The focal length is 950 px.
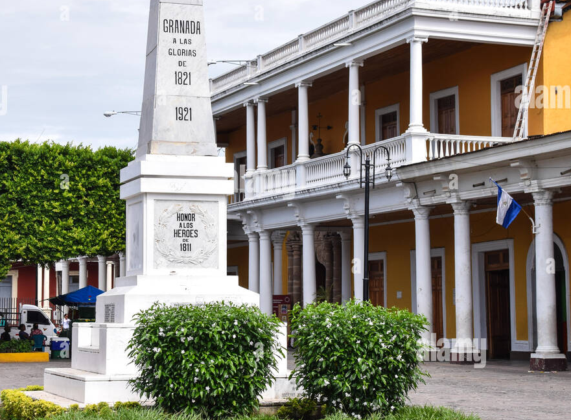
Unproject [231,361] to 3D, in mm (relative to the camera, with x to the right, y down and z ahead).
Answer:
(-538, 1502, 9422)

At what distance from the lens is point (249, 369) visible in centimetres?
963

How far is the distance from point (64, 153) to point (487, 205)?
474 inches

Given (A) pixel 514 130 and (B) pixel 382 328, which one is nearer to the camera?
(B) pixel 382 328

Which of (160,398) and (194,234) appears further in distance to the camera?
(194,234)

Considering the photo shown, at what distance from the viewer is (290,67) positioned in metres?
28.3

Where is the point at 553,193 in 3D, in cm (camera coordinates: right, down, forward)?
(560, -35, 2011)

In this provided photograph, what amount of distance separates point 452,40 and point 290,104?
383 inches

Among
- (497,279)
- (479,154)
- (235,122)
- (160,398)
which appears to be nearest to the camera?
(160,398)

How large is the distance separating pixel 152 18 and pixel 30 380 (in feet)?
30.9

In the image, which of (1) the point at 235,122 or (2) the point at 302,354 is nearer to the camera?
(2) the point at 302,354

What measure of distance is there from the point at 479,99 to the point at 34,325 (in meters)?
16.7

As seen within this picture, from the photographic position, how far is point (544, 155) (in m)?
19.0

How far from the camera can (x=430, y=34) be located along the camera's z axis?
22.8m

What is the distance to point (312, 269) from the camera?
28.2 meters

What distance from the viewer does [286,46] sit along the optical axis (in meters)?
29.2

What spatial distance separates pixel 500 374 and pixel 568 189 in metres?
4.79

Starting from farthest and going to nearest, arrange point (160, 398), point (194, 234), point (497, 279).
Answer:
point (497, 279) > point (194, 234) > point (160, 398)

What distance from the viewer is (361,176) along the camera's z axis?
913 inches

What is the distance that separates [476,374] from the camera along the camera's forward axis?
1923cm

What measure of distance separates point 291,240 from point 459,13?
12010 mm

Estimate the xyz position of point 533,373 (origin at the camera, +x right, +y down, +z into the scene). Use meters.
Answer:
(4.94, 3.27, 19.19)

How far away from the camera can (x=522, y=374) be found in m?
19.2
